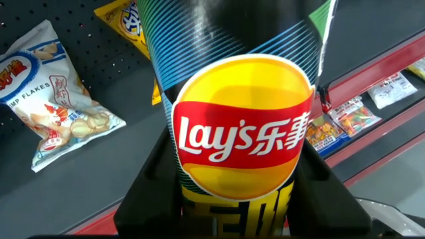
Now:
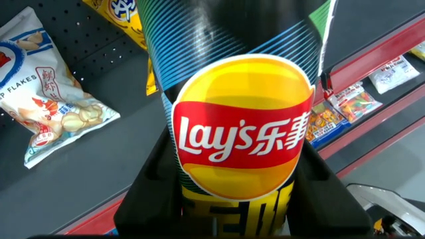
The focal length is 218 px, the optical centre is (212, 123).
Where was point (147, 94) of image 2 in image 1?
[153, 104]
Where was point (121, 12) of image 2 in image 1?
[132, 26]
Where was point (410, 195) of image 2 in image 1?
[409, 211]
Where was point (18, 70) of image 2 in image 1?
[33, 77]
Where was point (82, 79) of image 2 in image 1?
[89, 87]
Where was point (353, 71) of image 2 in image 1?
[352, 86]
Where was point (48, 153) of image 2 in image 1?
[55, 157]
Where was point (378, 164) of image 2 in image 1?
[379, 178]
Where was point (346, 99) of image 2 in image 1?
[346, 114]
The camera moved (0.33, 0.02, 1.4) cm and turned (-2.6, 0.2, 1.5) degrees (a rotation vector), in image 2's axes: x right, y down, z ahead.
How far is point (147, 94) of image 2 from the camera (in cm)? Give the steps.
In image 1: (153, 104)
Lens distortion: small
Without the rotation = (153, 104) rotated by (2.6, -0.2, -1.5) degrees = (151, 96)
Shift in x = 151 - 147 = 4 px, too small to triangulate
Depth ≈ 39.9 cm
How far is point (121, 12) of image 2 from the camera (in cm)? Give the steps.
In image 1: (132, 26)
Lens distortion: small
Without the rotation = (132, 26) rotated by (2.6, -0.2, -1.5) degrees = (127, 16)
Shift in x = 127 - 121 = 6 px, too small to triangulate
Depth ≈ 34.5 cm
